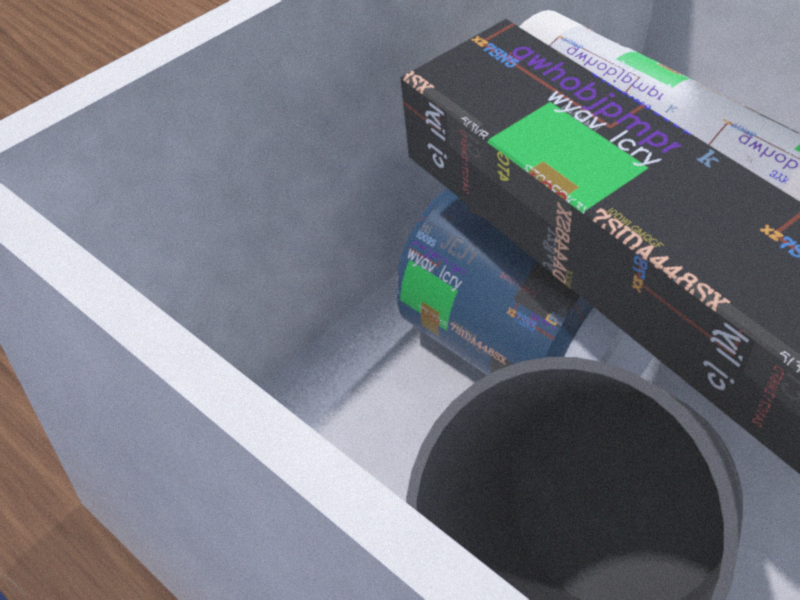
lens-to-spot at (665, 210) distance = 25.9 centimeters
more distant of the spot at (705, 534) / the spot at (26, 58) = The spot at (26, 58)
measured depth of the spot at (103, 241) = 28.1 centimeters
